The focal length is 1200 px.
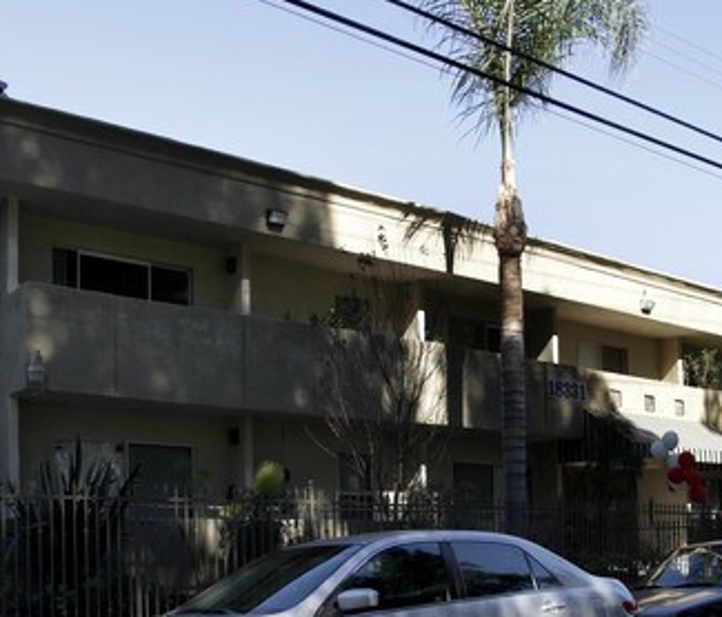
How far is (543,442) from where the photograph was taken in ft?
80.9

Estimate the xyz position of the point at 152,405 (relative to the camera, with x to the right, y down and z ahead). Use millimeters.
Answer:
(-3123, 1451, 17887)

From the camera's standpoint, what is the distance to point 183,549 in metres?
13.4

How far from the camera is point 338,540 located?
331 inches

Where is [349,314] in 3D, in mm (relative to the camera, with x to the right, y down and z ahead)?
(-188, 105, 20405)

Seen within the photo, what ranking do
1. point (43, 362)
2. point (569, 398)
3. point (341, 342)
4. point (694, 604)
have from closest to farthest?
point (694, 604)
point (43, 362)
point (341, 342)
point (569, 398)

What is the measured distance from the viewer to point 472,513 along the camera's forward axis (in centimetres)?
1611

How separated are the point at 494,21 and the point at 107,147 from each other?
18.8 ft

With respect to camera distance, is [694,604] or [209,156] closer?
[694,604]

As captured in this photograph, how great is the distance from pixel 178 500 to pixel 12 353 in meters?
4.68

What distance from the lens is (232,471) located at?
1960 centimetres

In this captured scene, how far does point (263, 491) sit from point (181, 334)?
2.91m

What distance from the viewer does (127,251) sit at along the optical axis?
18.7m

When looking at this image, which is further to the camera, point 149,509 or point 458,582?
point 149,509

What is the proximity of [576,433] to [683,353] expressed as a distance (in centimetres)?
666

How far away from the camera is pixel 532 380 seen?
74.9ft

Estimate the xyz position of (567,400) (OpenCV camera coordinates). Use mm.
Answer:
(4080, 1825, 23540)

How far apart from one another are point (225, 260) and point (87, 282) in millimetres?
2477

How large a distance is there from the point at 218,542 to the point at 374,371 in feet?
20.5

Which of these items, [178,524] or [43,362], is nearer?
[178,524]

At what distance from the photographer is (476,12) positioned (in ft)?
56.3

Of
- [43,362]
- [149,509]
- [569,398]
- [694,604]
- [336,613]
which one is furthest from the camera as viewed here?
[569,398]

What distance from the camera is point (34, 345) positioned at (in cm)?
1609
